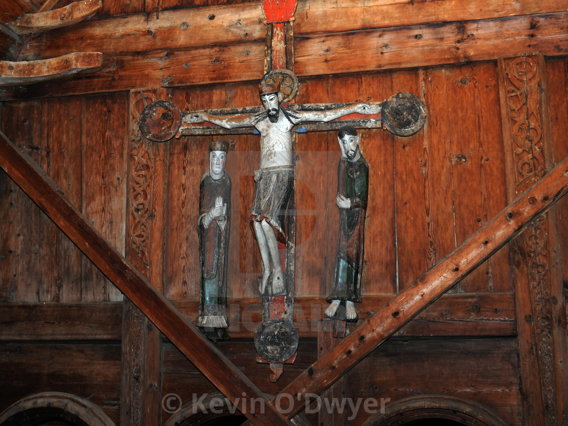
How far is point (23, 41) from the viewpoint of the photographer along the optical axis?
5141 millimetres

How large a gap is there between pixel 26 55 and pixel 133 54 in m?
0.96

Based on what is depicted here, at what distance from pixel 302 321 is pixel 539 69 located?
2.36 m

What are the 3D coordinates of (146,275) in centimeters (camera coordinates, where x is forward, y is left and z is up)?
(457, 101, -46)

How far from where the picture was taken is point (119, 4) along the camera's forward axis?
504 cm

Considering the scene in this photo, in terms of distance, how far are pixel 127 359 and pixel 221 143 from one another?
169cm

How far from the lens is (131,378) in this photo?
4.47 meters

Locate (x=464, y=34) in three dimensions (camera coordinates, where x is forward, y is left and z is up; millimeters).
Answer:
(4423, -1269, 1257)

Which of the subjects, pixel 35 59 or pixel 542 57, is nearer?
pixel 542 57

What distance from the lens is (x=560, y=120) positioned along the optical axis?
168 inches

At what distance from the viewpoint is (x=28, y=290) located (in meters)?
4.83

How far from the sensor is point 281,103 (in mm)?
4395

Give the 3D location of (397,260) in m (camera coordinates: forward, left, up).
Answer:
(4.31, -0.78, -0.32)

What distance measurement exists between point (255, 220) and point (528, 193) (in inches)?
68.9

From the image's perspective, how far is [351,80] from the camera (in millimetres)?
4577

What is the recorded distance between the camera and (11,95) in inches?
199

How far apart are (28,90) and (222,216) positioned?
2045mm

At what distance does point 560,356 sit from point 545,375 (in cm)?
15

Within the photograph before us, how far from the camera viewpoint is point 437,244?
14.0 ft
